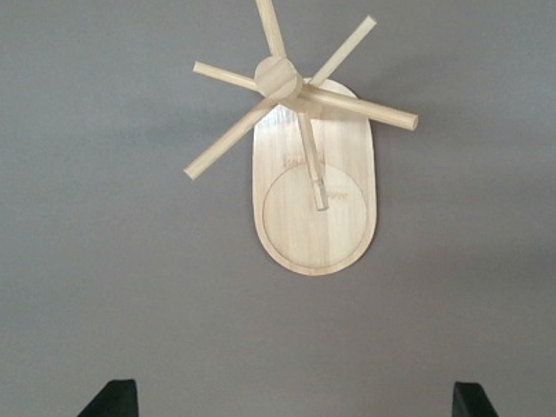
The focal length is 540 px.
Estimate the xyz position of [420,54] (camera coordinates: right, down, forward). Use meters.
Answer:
(0.155, -0.167, 0.570)

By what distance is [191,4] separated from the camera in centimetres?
59.5

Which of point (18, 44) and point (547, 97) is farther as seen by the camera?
point (18, 44)

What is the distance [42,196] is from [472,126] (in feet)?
1.63

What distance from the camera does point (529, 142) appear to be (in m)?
0.57

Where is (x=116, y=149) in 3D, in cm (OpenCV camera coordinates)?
(-18.2, -6.7, 62.6)

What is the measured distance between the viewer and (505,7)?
1.810ft

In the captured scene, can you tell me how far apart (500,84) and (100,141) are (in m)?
0.45

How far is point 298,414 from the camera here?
0.64 m

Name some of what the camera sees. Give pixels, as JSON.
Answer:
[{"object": "rack", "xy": [312, 171]}]

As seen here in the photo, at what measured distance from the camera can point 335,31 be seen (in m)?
0.58

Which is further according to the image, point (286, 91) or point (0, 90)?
point (0, 90)

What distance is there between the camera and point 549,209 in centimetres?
57.2

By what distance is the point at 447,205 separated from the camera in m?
0.59

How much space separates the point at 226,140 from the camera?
0.35 m

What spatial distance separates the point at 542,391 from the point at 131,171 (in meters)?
0.54

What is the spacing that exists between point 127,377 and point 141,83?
0.35m

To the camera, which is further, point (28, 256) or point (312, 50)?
point (28, 256)
